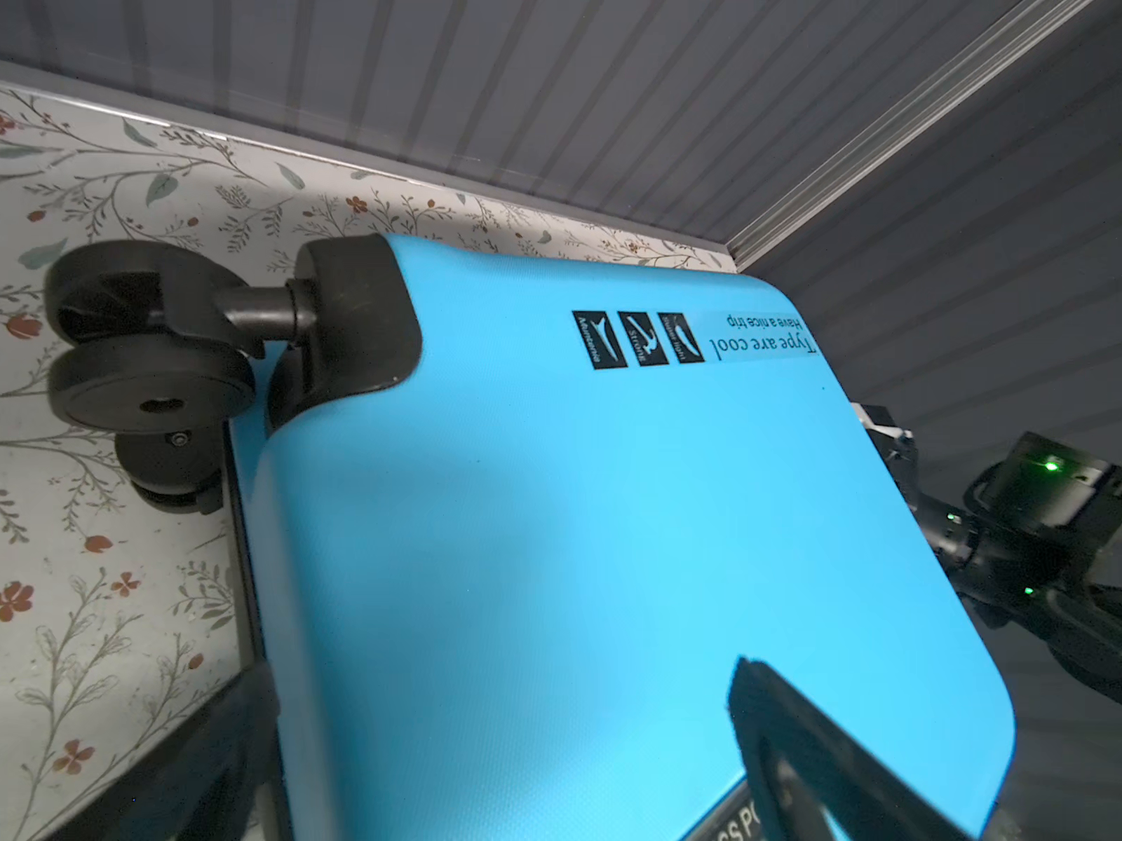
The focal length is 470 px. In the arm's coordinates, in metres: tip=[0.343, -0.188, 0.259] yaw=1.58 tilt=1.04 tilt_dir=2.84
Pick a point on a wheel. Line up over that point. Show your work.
Wheel: pixel (158, 380)
Going straight down, the gripper lands at: (435, 694)
Gap right in the picture: about -0.084 m
Gap up in the picture: about 0.078 m
Picture right, in the arm's axes = (cos(yaw), sin(yaw)) = (cos(1.58), sin(1.58)) = (-0.009, 1.000)
Picture up, in the arm's axes = (-sin(yaw), cos(yaw)) = (-1.000, -0.009)
Move = gap right * picture right + gap up * picture up = -0.084 * (-0.009, 1.000) + 0.078 * (-1.000, -0.009) = (-0.077, -0.085) m
New position = tip + move = (0.343, -0.188) + (-0.077, -0.085) = (0.266, -0.273) m
Distance to move = sqrt((-0.077)^2 + (-0.085)^2) = 0.115 m
Lined up before moving (within 0.02 m)? 0.115 >= 0.02, so no
